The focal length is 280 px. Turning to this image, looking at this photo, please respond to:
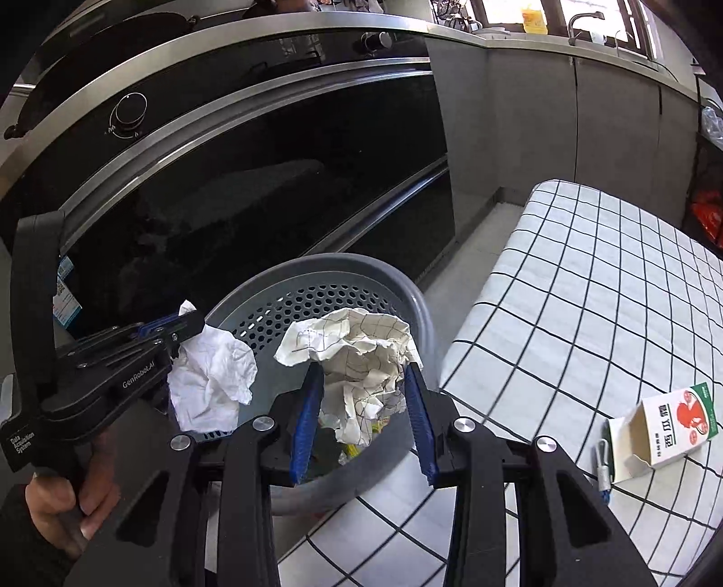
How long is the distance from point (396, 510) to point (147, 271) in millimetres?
376

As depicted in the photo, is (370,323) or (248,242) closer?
(370,323)

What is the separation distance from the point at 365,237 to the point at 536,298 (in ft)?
1.32

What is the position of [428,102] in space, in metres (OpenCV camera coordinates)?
(0.162, -0.511, 0.538)

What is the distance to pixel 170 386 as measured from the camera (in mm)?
164

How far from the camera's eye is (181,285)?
0.33 m

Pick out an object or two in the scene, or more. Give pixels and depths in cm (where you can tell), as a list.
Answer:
- checked table (588, 280): 21.8 cm
- milk carton (664, 429)
- crumpled paper ball (362, 356): 12.2 cm

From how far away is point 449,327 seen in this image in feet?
2.47

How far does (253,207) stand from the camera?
1.193 ft

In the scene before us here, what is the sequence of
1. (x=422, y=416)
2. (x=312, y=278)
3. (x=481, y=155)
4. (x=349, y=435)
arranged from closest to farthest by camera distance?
(x=422, y=416)
(x=349, y=435)
(x=312, y=278)
(x=481, y=155)

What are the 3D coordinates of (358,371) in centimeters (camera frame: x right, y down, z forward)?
(-0.2, 2.9, 12.4)

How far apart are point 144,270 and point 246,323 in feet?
0.53

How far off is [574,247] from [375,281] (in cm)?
24.3

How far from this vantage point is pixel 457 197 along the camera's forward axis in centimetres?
80.9

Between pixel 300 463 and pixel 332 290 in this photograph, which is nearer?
pixel 300 463

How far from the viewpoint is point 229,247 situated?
361 millimetres

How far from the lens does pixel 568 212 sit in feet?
0.98

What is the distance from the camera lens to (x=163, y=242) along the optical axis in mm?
284
